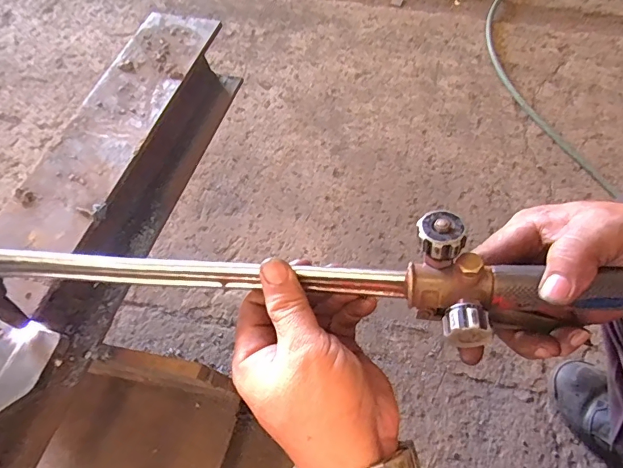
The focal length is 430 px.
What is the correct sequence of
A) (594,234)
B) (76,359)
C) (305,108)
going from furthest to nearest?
1. (305,108)
2. (76,359)
3. (594,234)

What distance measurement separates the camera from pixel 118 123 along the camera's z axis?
0.509m

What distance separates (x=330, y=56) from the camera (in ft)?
3.607

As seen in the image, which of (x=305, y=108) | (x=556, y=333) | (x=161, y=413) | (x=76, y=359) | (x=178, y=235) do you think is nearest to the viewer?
(x=556, y=333)

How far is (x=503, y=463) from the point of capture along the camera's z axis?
632 mm

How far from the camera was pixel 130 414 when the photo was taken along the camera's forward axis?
0.606 metres

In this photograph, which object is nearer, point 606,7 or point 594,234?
point 594,234

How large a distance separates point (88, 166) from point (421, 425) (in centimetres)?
58.6

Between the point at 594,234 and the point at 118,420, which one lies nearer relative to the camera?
the point at 594,234

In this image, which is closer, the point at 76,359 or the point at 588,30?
the point at 76,359

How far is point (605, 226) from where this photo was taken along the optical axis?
0.214 m

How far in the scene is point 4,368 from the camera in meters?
0.375

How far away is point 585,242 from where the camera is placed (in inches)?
8.32

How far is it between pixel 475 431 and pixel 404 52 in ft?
2.856

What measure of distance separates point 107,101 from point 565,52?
3.202 ft

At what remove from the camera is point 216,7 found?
122.5 cm

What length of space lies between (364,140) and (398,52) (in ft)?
0.961

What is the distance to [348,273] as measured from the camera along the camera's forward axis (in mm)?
262

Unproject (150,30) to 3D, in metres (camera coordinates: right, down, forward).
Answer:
(-0.199, -0.257, 0.579)

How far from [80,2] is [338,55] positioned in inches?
29.52

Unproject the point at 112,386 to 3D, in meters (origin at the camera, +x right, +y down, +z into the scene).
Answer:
(-0.259, 0.202, 0.621)

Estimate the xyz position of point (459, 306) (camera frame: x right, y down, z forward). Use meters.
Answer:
(0.083, 0.041, 0.233)

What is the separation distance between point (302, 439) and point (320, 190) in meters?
0.712
